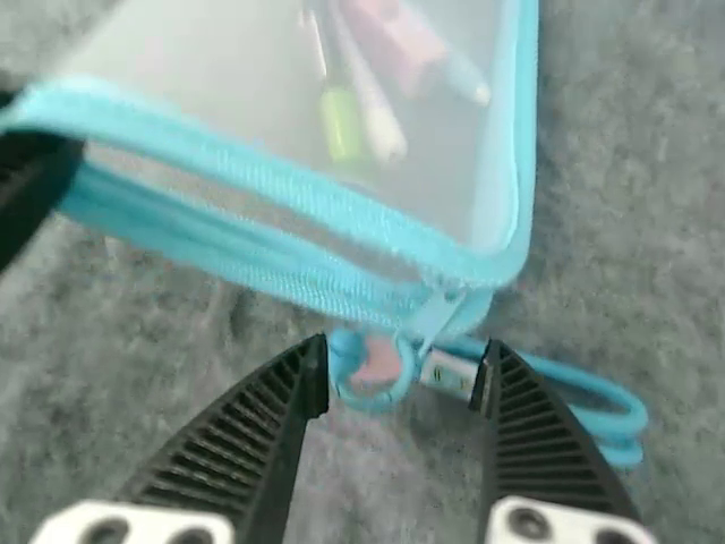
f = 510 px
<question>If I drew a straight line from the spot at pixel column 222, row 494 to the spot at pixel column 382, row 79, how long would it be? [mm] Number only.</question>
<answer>185</answer>
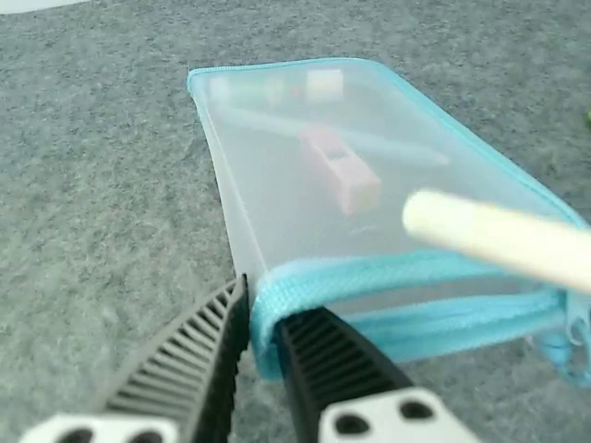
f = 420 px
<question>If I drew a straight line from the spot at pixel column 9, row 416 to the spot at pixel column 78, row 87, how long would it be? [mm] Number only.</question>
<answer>205</answer>
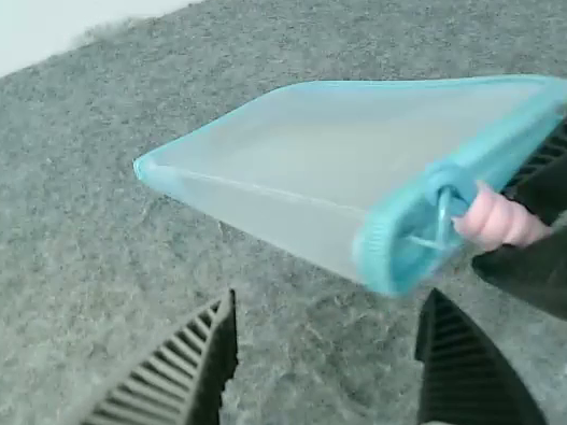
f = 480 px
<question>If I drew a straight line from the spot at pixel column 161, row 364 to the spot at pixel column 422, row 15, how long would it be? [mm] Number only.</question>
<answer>343</answer>
